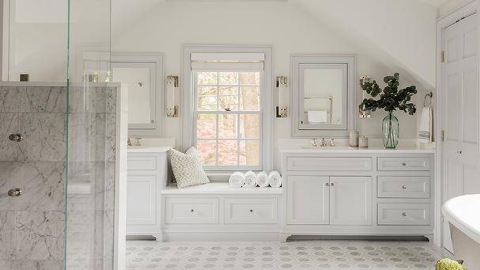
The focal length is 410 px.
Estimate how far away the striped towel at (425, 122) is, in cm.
431.2
